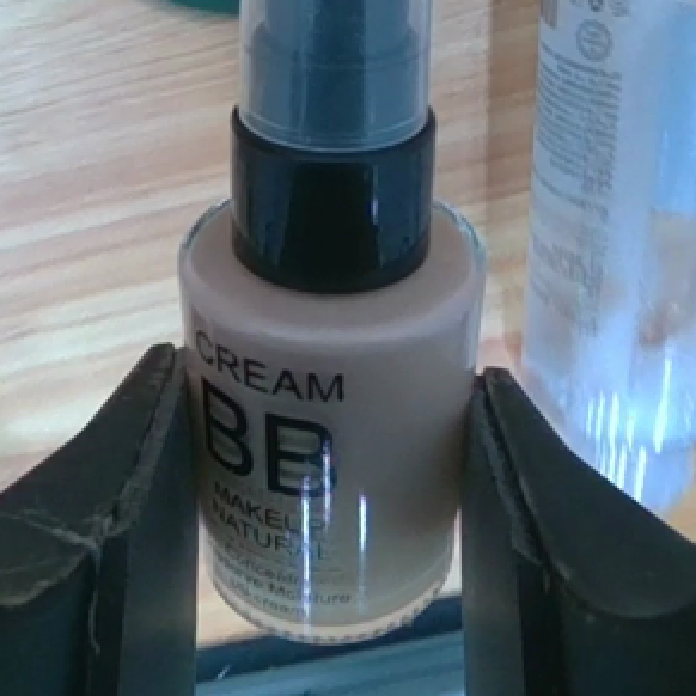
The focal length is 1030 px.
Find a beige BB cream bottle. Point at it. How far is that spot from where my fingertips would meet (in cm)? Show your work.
Where the fingertips would meet: pixel (343, 390), depth ≈ 14.9 cm
Beige BB cream bottle: pixel (328, 264), depth ≈ 11.3 cm
Forward = object depth - fingertip depth = 11.3 - 14.9 = -3.6 cm
Right of the fingertips ≈ -0.1 cm
Down from the fingertips ≈ -1.8 cm
Total distance = √(forward² + right² + down²) = √((-3.6)² + (-0.1)² + (-1.8)²) = 4.0 cm
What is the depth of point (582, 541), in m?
0.083
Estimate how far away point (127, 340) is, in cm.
20.2
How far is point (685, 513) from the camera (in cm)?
24.3
